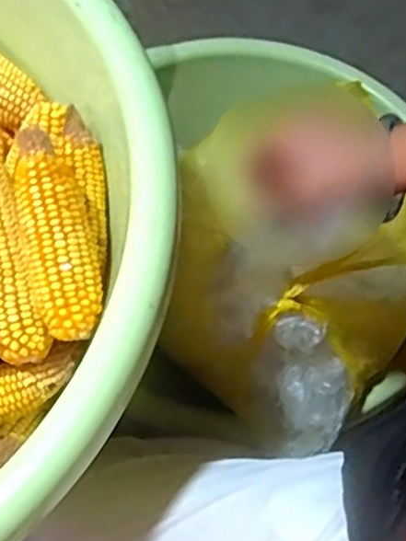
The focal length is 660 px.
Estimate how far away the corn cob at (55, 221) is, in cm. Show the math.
Edges: (37, 126), (73, 342)
Real size ~ 14.4 cm
Size in the image = sqrt((73 - 37)**2 + (342 - 126)**2) = 219 px
Distance = focal length * real size / size in the image = 660 * 14.4 / 219 = 43.4 cm
